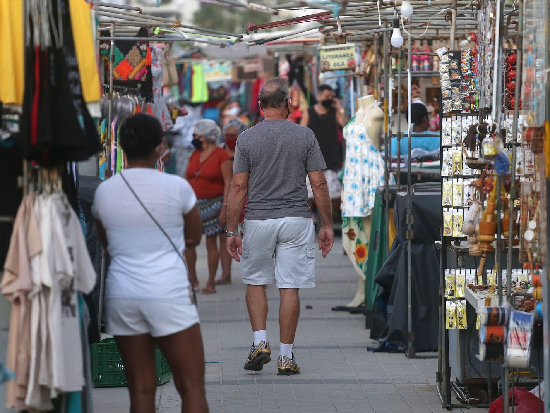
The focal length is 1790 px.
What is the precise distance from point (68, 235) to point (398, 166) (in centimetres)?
739

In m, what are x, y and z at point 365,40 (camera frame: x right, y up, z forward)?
(1.03, 1.89, 20.34)

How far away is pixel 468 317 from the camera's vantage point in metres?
10.9

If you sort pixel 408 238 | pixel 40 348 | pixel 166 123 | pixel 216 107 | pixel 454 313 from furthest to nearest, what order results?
pixel 216 107 → pixel 166 123 → pixel 408 238 → pixel 454 313 → pixel 40 348

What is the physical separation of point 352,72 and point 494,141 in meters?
13.2

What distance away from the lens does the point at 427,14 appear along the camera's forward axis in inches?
570

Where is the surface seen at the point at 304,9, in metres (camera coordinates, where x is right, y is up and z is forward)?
(0.20, 1.33, 12.00)

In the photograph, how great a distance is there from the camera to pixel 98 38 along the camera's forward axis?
11381 millimetres

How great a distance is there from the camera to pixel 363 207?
1656cm

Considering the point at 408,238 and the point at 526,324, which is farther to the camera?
the point at 408,238

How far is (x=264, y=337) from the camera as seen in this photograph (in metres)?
12.7

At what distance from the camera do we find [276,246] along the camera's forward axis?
12672 millimetres

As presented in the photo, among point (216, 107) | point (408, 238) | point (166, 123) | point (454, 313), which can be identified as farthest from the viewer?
point (216, 107)

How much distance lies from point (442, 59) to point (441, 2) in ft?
9.10

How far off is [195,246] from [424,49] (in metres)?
10.0

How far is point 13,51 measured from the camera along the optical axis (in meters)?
6.85

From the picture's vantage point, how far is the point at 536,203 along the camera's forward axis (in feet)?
27.7

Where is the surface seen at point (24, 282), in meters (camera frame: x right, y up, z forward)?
(-0.95, -0.29, 6.79)

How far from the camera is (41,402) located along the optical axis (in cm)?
694

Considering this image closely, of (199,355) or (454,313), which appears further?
(454,313)

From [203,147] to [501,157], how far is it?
38.0ft

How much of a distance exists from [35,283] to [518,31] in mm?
3134

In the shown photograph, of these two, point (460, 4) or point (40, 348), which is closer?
point (40, 348)
